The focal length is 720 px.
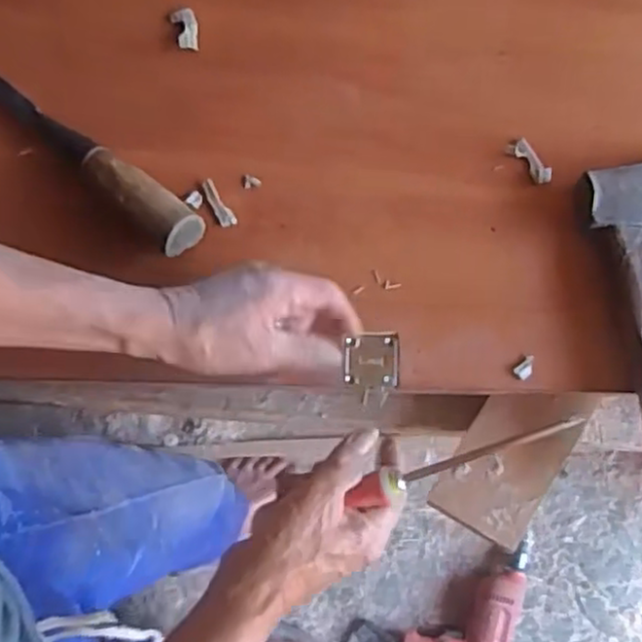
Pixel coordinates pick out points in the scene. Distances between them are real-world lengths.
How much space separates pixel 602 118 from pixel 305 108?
25.0 centimetres

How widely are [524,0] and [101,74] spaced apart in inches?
14.39

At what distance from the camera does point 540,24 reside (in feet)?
2.00

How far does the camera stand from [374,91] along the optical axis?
0.61 m

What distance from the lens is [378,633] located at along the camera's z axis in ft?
3.83

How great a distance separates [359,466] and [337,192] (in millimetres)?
227

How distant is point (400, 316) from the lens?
55.6cm

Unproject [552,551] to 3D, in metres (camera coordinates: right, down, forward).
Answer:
(0.398, 0.394, 1.177)

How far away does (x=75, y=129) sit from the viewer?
618 mm

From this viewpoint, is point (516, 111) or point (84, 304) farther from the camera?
point (516, 111)

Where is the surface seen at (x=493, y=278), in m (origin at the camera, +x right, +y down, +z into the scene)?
(0.138, -0.033, 0.552)

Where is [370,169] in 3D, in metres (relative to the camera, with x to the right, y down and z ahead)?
(0.044, -0.123, 0.587)

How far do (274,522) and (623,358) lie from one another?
0.905ft

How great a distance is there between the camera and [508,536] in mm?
528

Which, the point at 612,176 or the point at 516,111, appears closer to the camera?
the point at 612,176

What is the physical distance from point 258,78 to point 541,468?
0.40 meters

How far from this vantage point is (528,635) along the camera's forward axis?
114.9 centimetres

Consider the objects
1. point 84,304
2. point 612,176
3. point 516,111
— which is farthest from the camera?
point 516,111

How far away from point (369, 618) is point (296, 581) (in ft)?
2.69

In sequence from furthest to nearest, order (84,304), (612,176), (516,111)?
(516,111) → (612,176) → (84,304)

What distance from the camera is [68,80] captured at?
63.1 centimetres

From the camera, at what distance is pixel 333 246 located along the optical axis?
57.5 cm
